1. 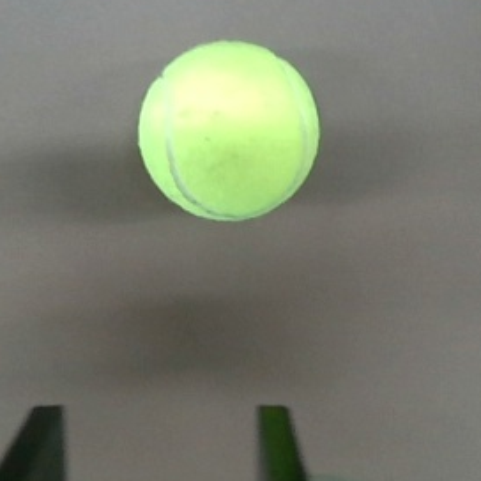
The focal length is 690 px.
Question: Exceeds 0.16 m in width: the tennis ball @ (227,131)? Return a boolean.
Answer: false

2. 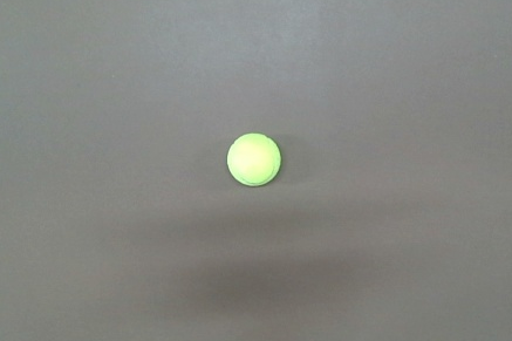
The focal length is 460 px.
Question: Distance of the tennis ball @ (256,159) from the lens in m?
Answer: 0.543

